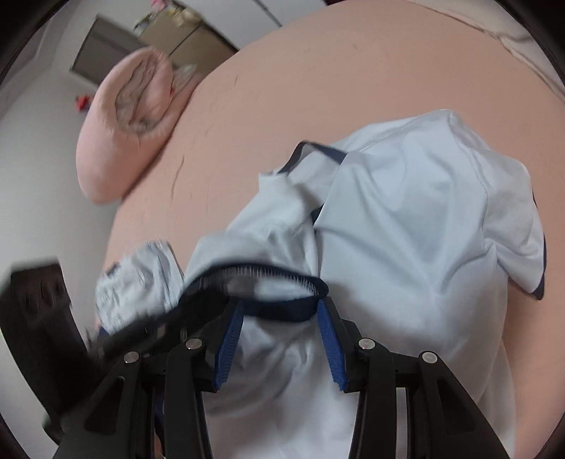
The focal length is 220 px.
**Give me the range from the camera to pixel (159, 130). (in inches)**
24.4 in

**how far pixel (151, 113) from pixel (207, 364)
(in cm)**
91.3 cm

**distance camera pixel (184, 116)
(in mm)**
588 mm

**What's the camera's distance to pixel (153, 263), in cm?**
29.1 cm

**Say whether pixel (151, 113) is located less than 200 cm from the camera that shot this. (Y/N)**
Y

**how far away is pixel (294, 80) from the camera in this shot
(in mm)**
283 mm

